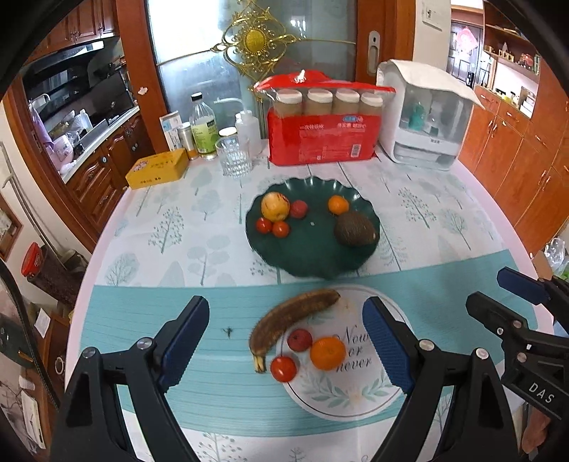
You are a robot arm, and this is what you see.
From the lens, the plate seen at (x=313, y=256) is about 358 mm away.
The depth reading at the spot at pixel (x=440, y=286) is 308 mm.
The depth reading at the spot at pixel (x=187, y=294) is 327 mm.
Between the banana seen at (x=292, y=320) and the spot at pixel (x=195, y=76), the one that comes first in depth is the banana seen at (x=292, y=320).
